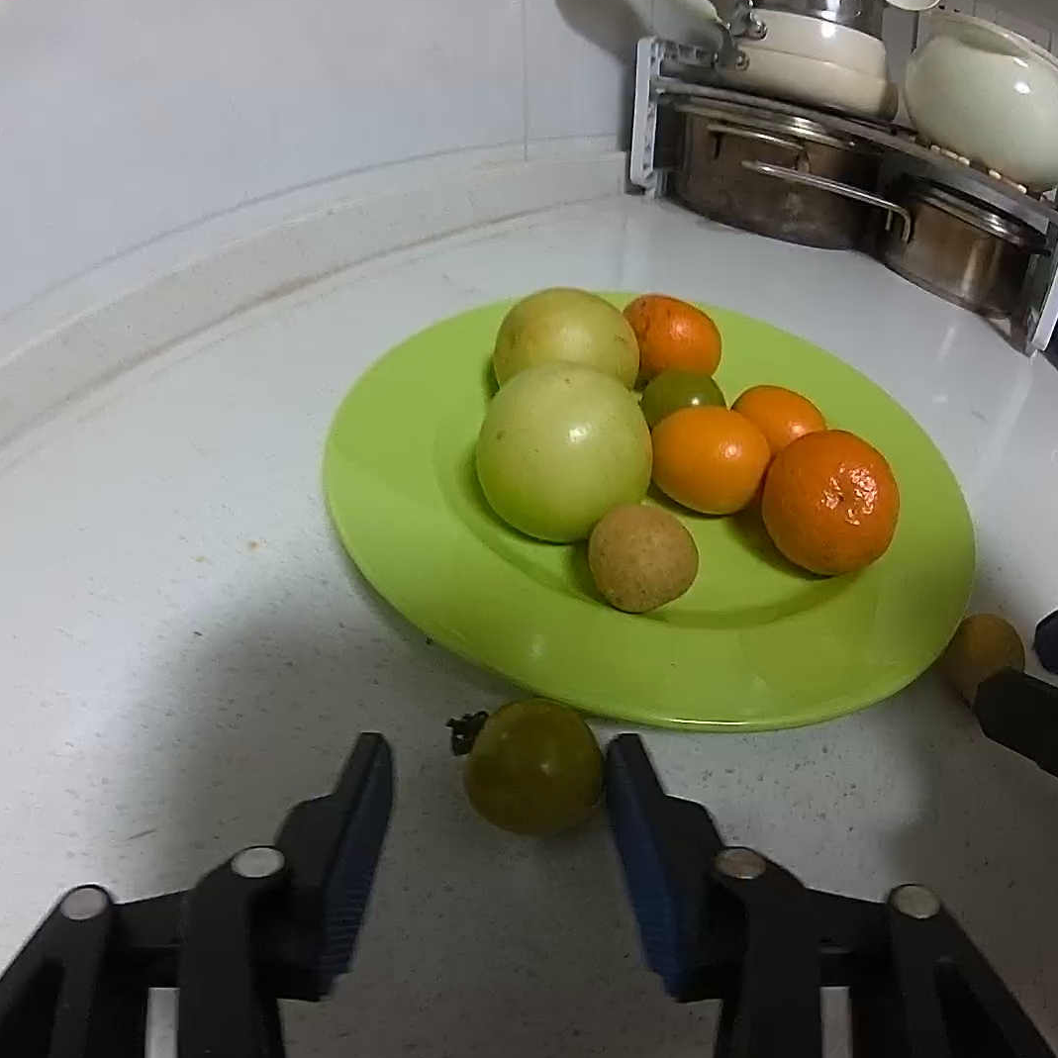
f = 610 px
- If the robot picked up the small green tomato at (530,779), which horizontal direction would it need to carry it to reach the green plate at (851,672)?
- right
- Is a gripper opening of 1 cm wide enough to fit around the small green tomato at (530,779)? True or false?
- false
